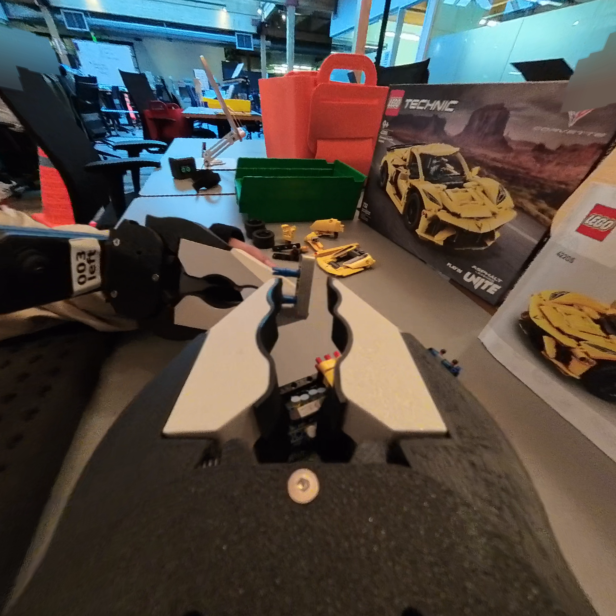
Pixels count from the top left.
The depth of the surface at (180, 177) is 845 millimetres.
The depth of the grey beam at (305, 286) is 152 millimetres.
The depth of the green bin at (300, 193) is 574 millimetres.
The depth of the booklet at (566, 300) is 247 millimetres.
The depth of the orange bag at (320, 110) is 667 millimetres.
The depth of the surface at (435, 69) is 4483 millimetres.
